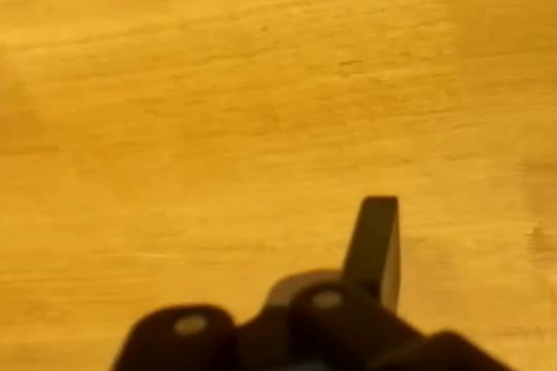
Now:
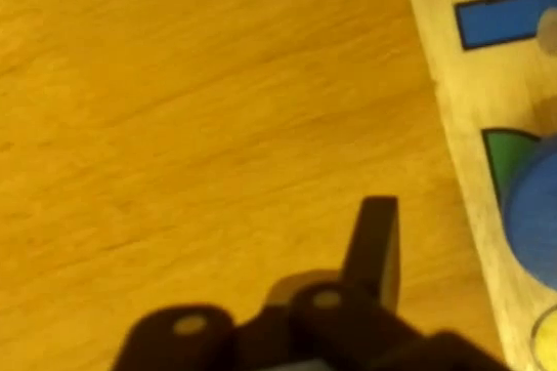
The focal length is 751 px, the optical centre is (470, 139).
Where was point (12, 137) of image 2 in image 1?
[411, 52]
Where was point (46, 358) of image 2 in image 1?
[371, 156]
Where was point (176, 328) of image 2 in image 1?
on the gripper
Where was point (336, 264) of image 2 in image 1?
[541, 144]
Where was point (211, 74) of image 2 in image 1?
[521, 49]
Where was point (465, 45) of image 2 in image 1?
out of view
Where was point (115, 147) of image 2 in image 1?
[460, 68]
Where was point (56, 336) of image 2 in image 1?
[383, 147]
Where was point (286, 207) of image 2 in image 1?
[529, 113]
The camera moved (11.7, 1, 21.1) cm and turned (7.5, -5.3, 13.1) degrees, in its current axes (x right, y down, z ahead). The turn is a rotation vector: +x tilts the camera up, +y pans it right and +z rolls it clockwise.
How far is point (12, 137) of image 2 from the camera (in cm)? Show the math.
Match in image 1: (411, 52)
Lens distortion: small
With the camera's turn undone = (411, 52) rotated by (-7.5, 5.3, -13.1) degrees = (473, 158)
Disparity in x = 473 − 12 = 461 px
Pixels from centre = 473 − 470 = 3 px
Depth = (focal length × move right − pixels from centre × move ahead) / disparity = (751 × 11.7 − 3 × 21.1) / 461 = (8786.7 − 63.3) / 461 = 8723.4 / 461 = 18.9 cm
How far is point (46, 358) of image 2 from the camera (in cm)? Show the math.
Match in image 1: (371, 156)
Lens distortion: small
With the camera's turn undone = (371, 156) rotated by (-7.5, 5.3, -13.1) degrees = (457, 268)
Disparity in x = 457 − 46 = 411 px
Pixels from centre = 457 − 470 = -13 px
Depth = (focal length × move right − pixels from centre × move ahead) / disparity = (751 × 11.7 − (-13) × 21.1) / 411 = (8786.7 − (-274.3)) / 411 = 9061 / 411 = 22.0 cm
